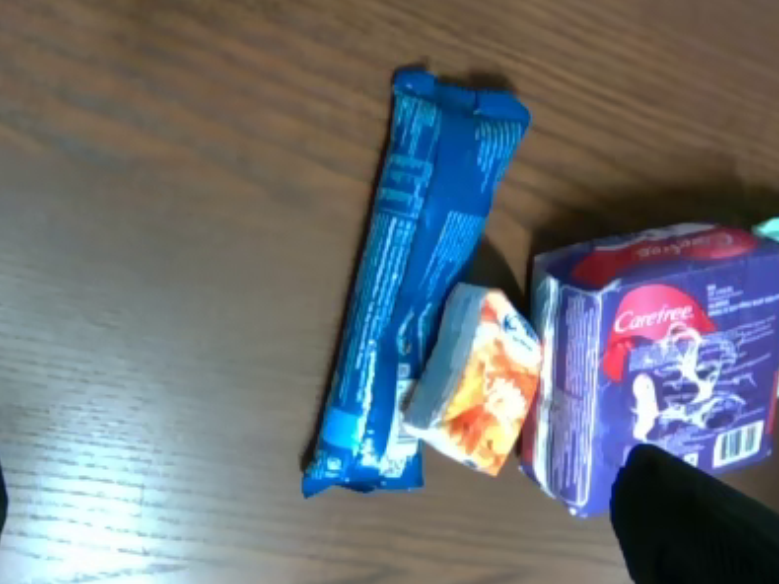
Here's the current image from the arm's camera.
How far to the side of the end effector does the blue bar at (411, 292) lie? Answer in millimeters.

right: 47 mm

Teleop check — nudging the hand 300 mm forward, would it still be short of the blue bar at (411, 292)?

no

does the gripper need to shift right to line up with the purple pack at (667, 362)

yes

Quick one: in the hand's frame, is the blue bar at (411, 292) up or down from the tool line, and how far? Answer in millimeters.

down: 66 mm

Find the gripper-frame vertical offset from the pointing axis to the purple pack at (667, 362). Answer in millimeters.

down: 97 mm

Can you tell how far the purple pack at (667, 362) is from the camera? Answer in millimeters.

286 mm

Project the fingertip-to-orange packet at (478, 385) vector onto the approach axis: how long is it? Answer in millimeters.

151 mm

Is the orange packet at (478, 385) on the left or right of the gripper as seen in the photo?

right

